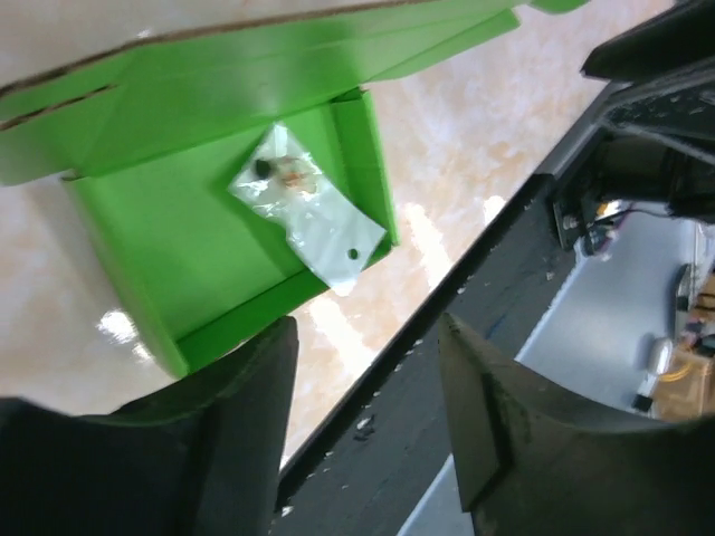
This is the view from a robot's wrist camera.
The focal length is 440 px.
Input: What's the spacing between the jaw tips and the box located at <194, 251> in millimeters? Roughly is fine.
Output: 85 millimetres.
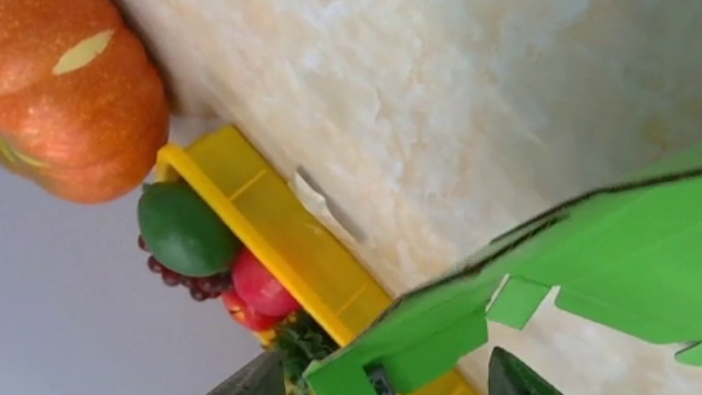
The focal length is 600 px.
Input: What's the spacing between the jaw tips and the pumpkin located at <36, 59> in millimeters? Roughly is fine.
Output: 402 millimetres.
